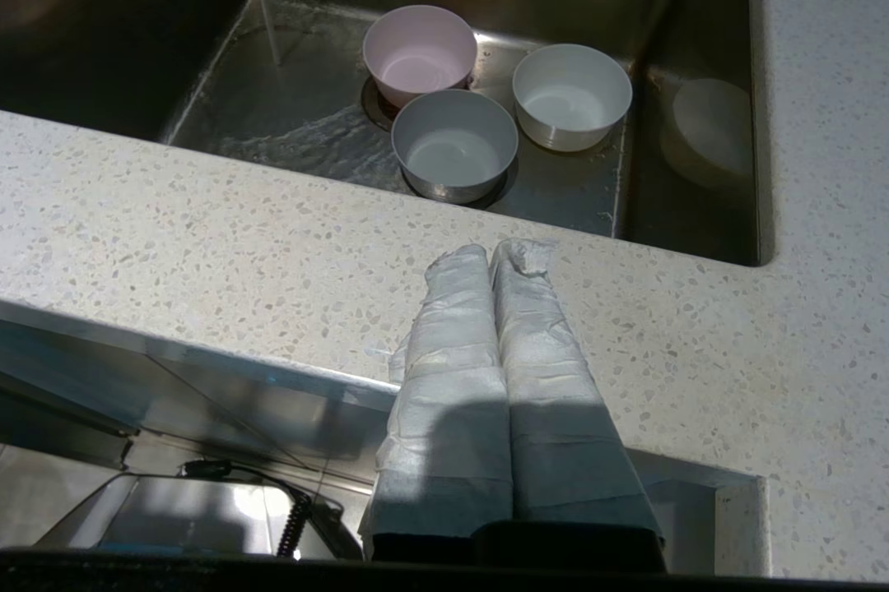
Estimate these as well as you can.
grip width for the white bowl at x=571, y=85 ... 12cm
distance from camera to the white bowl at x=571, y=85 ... 57cm
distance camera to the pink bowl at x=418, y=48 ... 59cm
